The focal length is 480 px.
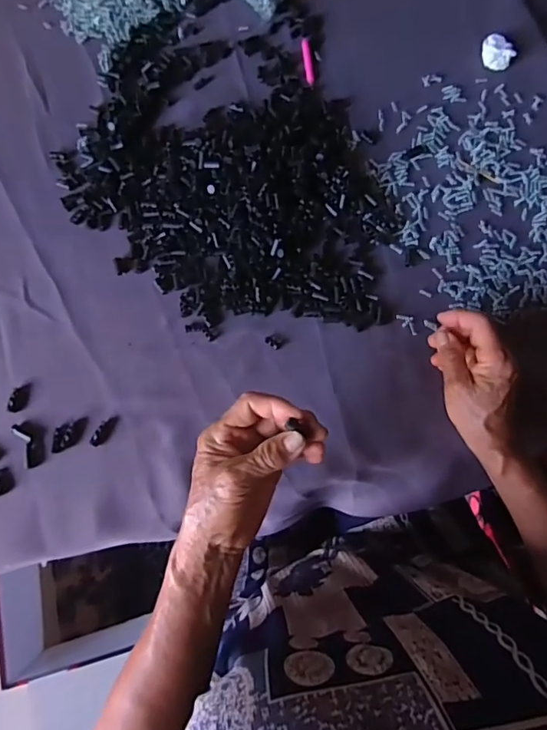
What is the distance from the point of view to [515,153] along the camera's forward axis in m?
0.516

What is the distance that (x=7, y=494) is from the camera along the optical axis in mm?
470

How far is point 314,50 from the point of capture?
0.570 meters

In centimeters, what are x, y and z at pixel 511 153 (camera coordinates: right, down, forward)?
(27.1, -24.1, 51.7)

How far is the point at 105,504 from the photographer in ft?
1.508

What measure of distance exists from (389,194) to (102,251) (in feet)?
1.058

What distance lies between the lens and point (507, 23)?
0.555 meters

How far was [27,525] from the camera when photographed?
1.521 feet

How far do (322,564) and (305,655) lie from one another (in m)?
0.167

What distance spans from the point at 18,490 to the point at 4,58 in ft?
1.793

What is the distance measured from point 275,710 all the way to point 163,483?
23.8 centimetres

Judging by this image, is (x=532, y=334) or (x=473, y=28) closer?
(x=532, y=334)

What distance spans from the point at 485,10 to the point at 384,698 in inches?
28.71

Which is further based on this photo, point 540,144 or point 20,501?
point 540,144

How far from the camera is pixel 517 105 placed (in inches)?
20.93

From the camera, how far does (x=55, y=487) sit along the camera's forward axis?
469 mm

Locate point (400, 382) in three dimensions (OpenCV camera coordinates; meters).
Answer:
(0.126, 0.017, 0.468)

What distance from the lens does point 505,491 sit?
40.6cm

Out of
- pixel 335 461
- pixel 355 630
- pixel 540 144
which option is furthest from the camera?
pixel 540 144

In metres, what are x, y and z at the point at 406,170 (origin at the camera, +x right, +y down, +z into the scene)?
(0.151, -0.220, 0.521)

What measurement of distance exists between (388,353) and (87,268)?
335 mm

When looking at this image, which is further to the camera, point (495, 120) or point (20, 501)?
point (495, 120)

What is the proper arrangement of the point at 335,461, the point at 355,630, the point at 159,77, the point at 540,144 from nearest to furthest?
1. the point at 355,630
2. the point at 335,461
3. the point at 540,144
4. the point at 159,77
